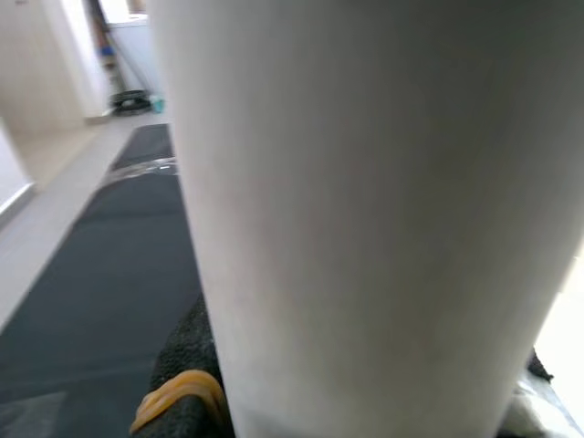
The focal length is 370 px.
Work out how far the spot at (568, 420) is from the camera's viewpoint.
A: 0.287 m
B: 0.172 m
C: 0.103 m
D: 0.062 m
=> D
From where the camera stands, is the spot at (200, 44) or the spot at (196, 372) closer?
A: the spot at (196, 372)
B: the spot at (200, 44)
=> B
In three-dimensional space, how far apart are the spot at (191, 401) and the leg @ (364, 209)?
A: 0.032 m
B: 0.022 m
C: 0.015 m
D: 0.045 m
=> D
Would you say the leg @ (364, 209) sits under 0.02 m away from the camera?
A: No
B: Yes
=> A
